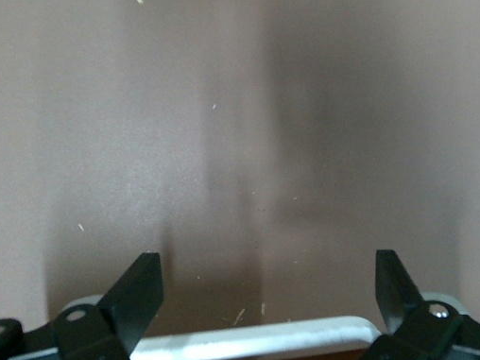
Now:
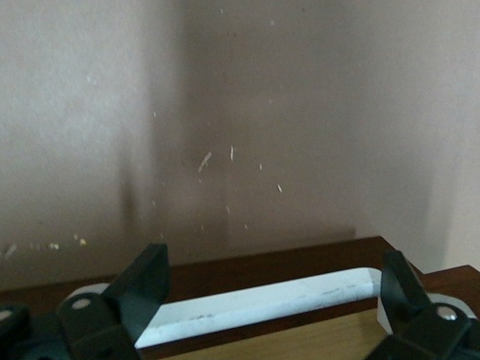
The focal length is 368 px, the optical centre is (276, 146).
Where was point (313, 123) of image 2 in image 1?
[333, 284]
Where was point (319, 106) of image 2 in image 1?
[338, 269]
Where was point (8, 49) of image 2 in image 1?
[91, 237]
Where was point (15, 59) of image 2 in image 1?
[95, 243]
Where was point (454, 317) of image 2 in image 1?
on the gripper
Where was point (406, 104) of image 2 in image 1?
[422, 262]
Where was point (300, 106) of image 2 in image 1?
[320, 270]
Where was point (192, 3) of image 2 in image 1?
[228, 193]
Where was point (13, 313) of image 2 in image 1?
on the gripper
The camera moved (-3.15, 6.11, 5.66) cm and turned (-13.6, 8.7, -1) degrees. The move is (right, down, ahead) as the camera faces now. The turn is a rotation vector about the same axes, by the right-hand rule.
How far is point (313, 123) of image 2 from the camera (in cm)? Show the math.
Match in image 1: (333, 284)
Lens distortion: small
Corrected for the turn = (333, 284) rotated by (13.6, -8.7, 1) degrees = (273, 190)
Shift in y = 190 − 123 = 67 px
Pixels from centre = 190 − 146 = 44 px
Depth = (focal length × move down − pixels from centre × move ahead) / shift = (368 × 6.11 − 44 × 5.66) / 67 = (2248.48 − 249.04) / 67 = 1999.44 / 67 = 29.8 cm
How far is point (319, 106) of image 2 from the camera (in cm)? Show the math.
Match in image 1: (338, 269)
Lens distortion: small
Corrected for the turn = (338, 269) rotated by (13.6, -8.7, 1) degrees = (278, 177)
Shift in y = 177 − 106 = 71 px
Pixels from centre = 177 − 146 = 31 px
Depth = (focal length × move down − pixels from centre × move ahead) / shift = (368 × 6.11 − 31 × 5.66) / 71 = (2248.48 − 175.46) / 71 = 2073.02 / 71 = 29.2 cm
